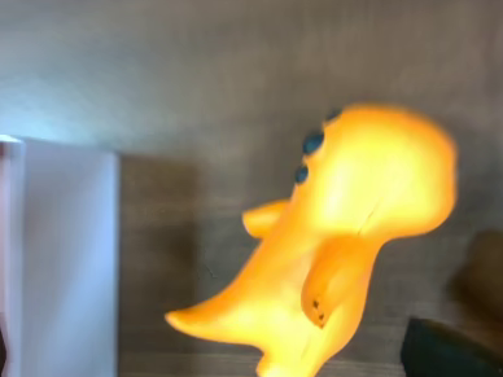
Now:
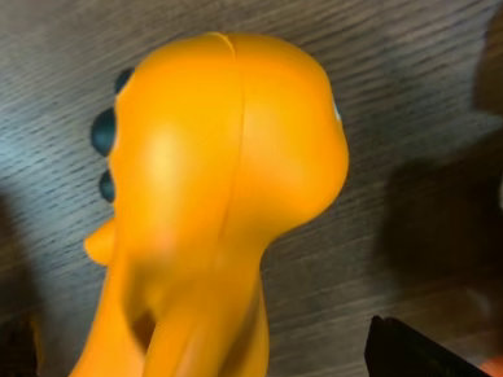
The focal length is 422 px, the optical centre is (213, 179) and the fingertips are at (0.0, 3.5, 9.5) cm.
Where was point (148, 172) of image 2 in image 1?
[334, 173]
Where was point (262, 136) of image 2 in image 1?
[410, 169]
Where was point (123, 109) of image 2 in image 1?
[331, 132]
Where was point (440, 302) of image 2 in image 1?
[489, 339]
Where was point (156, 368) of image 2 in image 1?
[317, 274]
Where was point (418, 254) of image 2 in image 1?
[481, 297]
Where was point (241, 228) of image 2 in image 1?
[378, 224]
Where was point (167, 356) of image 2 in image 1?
[327, 270]
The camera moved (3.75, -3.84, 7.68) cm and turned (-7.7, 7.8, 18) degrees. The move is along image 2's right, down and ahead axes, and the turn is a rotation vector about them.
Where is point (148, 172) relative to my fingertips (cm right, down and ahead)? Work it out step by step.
Match in image 1: (334, 173)
Lens distortion: small
With the camera's turn undone = (334, 173) rotated by (7.7, -7.8, -18) degrees = (260, 90)
Parallax in x = 260 − 148 = 112 px
Pixels from centre = 260 − 213 = 47 px
Depth = (focal length × move right − pixels from centre × move ahead) / parallax = (422 × 3.75 − 47 × 7.68) / 112 = (1582.5 − 360.96) / 112 = 1221.54 / 112 = 10.9 cm
Right of the camera = (x − centre x) × depth / focal length = (148 − 213) × 10.9 / 422 = -1.7 cm
Down from the camera = (y − centre y) × depth / focal length = (172 − 179) × 10.9 / 422 = -0.2 cm
From the fingertips = (right, down, depth) − fingertips = (-1.7, -0.2, 10.9) − (0.0, 3.5, 9.5) = (-1.7, -3.7, 1.4) cm
Is that point where the fingertips would close? no
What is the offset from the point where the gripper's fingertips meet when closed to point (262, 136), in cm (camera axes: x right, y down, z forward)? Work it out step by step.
Match in image 1: (410, 169)
Lens distortion: small
With the camera's turn undone = (410, 169) rotated by (7.7, -7.8, -18) degrees = (327, 64)
Parallax in y = 64 − 136 = -72 px
Pixels from centre = 64 − 179 = -115 px
Depth = (focal length × move down − pixels from centre × move ahead) / parallax = (422 × (-3.84) − (-115) × 7.68) / (-72) = (-1620.48 − (-883.2)) / (-72) = -737.28 / (-72) = 10.2 cm
Right of the camera = (x − centre x) × depth / focal length = (262 − 213) × 10.2 / 422 = 1.2 cm
Down from the camera = (y − centre y) × depth / focal length = (136 − 179) × 10.2 / 422 = -1.0 cm
From the fingertips = (right, down, depth) − fingertips = (1.2, -1.0, 10.2) − (0.0, 3.5, 9.5) = (1.2, -4.5, 0.7) cm
Is that point where the fingertips would close? no
